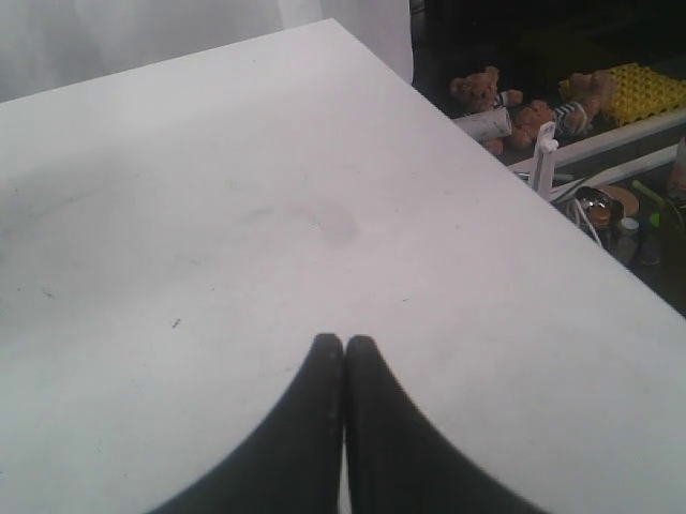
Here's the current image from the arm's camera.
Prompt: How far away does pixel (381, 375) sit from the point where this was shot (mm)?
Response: about 97 mm

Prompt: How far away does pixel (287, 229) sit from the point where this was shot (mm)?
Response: about 390 mm

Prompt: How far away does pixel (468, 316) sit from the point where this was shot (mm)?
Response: about 308 mm

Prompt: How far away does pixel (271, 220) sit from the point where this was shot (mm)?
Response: about 400 mm

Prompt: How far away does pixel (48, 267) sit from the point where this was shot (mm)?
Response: about 390 mm

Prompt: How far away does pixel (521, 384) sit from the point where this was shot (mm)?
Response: about 271 mm

